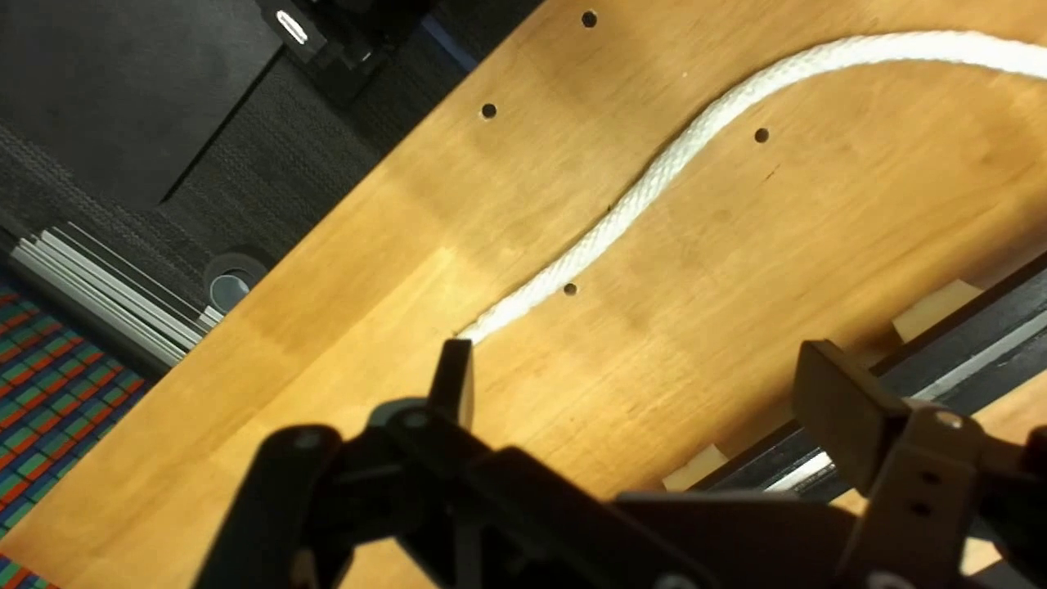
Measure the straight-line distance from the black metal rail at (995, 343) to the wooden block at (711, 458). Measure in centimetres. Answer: 20.1 centimetres
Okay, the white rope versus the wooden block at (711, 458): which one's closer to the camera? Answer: the white rope
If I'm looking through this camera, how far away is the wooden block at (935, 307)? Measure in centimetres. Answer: 41.9 centimetres
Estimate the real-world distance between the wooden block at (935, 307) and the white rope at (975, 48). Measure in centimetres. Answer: 16.8 centimetres
